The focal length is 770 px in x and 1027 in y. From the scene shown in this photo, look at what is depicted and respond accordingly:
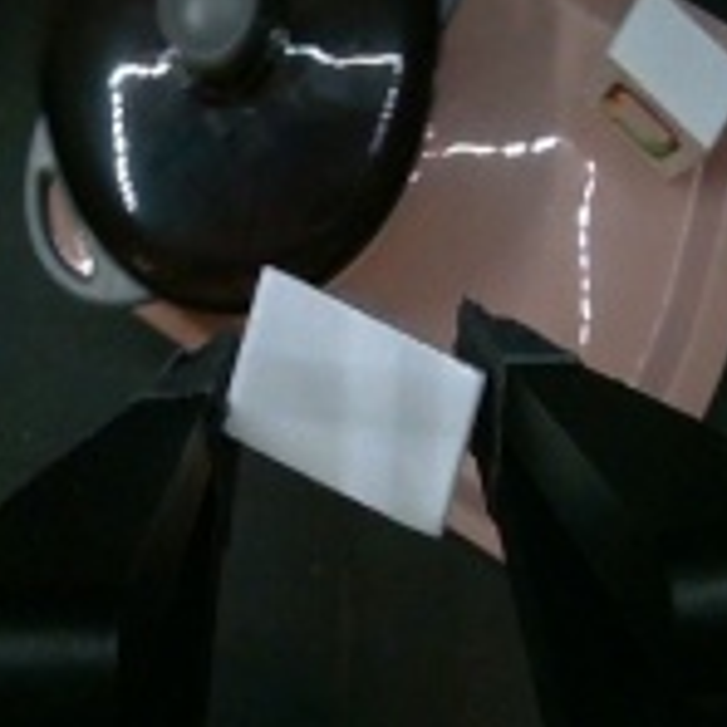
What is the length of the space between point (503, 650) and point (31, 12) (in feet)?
0.952

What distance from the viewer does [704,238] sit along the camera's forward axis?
1.004 feet

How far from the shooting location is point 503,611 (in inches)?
12.50

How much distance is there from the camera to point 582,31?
310 millimetres

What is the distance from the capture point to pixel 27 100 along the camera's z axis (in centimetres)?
33.2

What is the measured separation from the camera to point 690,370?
0.305 m

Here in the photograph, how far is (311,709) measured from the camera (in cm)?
32.5

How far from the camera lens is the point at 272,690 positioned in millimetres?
326

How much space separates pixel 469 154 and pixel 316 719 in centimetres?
18.3

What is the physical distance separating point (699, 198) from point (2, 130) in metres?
0.297

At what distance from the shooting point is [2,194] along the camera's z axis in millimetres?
332

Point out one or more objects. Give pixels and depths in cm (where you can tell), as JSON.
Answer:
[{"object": "pink plate", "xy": [616, 218], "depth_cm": 31.0}, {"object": "black lidded pot", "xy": [233, 61]}]

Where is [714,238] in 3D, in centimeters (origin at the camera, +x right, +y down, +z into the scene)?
(13.6, -3.7, 30.5)

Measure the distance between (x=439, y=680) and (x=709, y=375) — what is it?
13.8 cm

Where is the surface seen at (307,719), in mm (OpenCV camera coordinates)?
(-24, 108, 325)
